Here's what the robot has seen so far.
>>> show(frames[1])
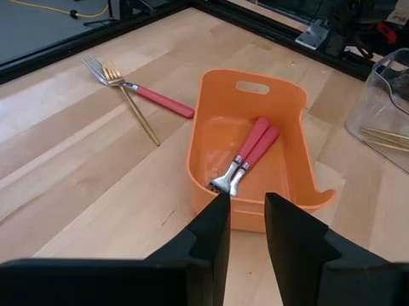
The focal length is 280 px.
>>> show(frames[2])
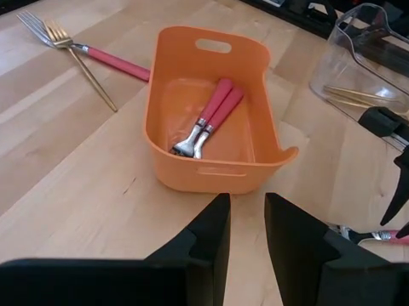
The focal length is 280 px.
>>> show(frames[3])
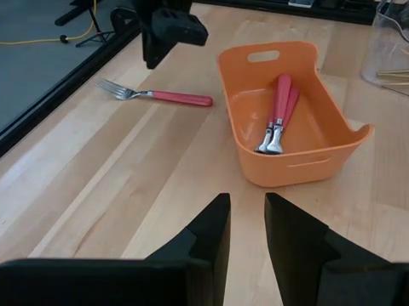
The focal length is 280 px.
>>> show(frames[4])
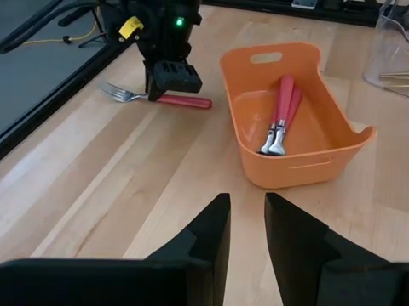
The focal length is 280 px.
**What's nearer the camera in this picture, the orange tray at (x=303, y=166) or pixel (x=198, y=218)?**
pixel (x=198, y=218)

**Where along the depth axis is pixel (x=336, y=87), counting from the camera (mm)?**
442

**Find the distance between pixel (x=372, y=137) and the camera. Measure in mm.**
274

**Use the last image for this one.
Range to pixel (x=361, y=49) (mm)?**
508

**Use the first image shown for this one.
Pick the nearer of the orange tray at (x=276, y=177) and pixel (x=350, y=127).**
orange tray at (x=276, y=177)

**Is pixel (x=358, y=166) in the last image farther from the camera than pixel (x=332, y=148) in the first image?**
nope

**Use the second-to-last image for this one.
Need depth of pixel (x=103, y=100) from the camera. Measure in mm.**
464

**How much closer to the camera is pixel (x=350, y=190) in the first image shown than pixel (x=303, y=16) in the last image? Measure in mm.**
243

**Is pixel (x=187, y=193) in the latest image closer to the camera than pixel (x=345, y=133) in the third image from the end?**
yep

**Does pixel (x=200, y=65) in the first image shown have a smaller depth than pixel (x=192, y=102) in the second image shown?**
nope

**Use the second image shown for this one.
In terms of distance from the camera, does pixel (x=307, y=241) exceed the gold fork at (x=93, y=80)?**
nope

